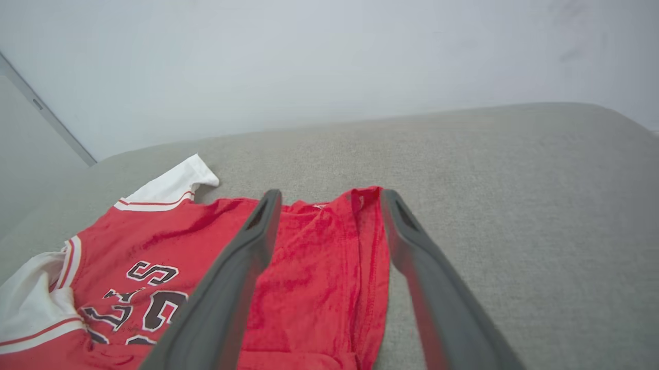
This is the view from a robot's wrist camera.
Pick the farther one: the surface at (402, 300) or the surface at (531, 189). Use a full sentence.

Comparing the surface at (402, 300) with the surface at (531, 189), the object at greater depth is the surface at (531, 189).

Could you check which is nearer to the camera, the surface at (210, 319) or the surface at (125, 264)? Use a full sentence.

Of the two, the surface at (210, 319) and the surface at (125, 264), the one nearest the camera is the surface at (210, 319).

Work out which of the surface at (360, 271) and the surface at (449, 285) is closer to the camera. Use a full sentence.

Looking at the surface at (360, 271) and the surface at (449, 285), the camera sits closer to the surface at (449, 285).

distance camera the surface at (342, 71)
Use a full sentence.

The estimated depth of the surface at (342, 71) from the camera is 57 cm.

